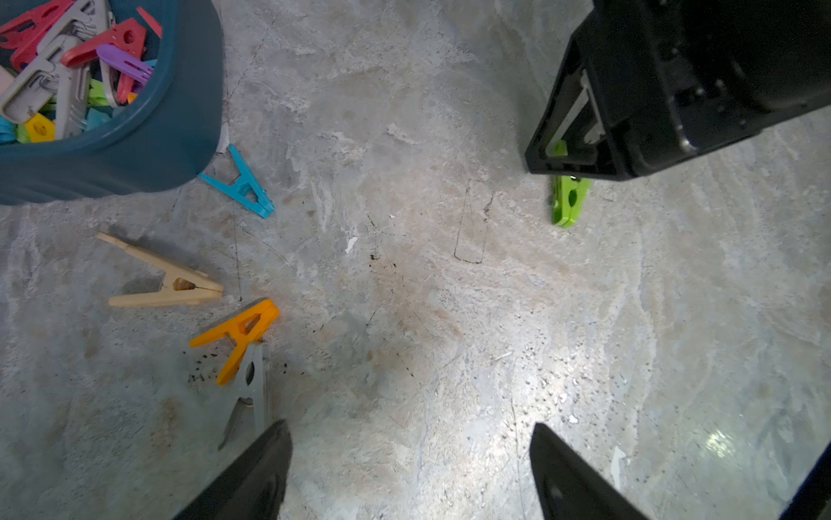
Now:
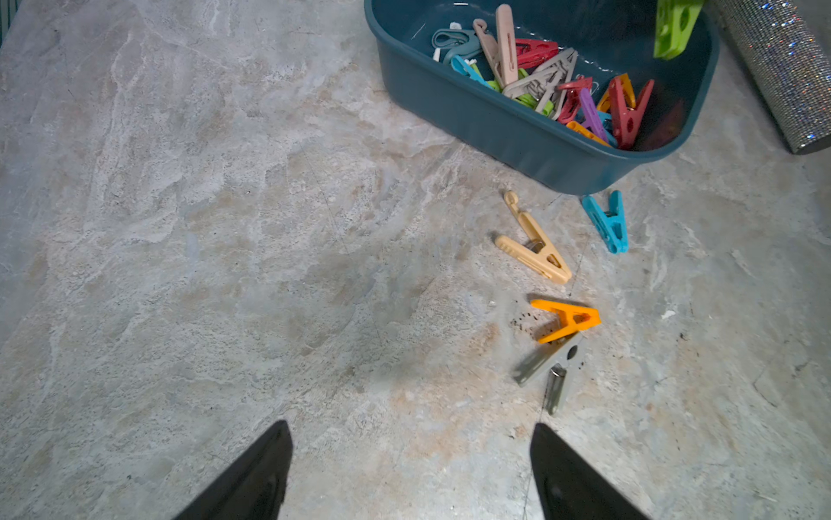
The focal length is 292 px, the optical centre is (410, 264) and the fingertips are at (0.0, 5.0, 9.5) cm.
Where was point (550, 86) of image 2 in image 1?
[59, 67]
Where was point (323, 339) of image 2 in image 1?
out of view
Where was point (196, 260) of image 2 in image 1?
out of view
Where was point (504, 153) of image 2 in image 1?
[69, 192]
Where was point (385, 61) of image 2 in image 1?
out of view
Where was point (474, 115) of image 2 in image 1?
out of view
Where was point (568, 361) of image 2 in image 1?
[249, 387]
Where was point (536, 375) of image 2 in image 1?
[233, 423]
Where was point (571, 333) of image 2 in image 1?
[243, 351]
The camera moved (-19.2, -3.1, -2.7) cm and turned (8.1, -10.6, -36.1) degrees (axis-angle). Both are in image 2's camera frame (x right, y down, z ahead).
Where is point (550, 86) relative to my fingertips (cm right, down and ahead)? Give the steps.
In image 1: (59, 67)
Lens distortion: small
With the camera's turn undone = (59, 67) rotated by (-8.1, 10.6, 36.1) degrees = (314, 27)
Parallax in x = 314 - 550 = -236 px
Pixels from centre = 314 - 410 = -96 px
Depth = (focal length × move right - pixels from centre × move ahead) / parallax = (292 × (-19.2) - (-96) × (-2.7)) / (-236) = (-5606.4 - 259.2) / (-236) = -5865.6 / (-236) = 24.9 cm
Right of the camera ≈ 12.1 cm
Down from the camera ≈ -14.2 cm
Offset = (right, down, depth) - fingertips = (12.1, -14.2, 24.9) - (0.0, 5.0, 9.5) = (12.1, -19.2, 15.4) cm
Would the fingertips close on that exact spot? no
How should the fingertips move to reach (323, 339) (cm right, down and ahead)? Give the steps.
In image 1: out of view, so can't triangulate
Estimated depth ≈ 20.7 cm
Right of the camera ≈ -6.1 cm
Down from the camera ≈ 5.0 cm
Offset = (right, down, depth) - fingertips = (-6.1, 5.0, 20.7) - (0.0, 5.0, 9.5) = (-6.1, 0.0, 11.2) cm
Would the fingertips close on that exact spot? no
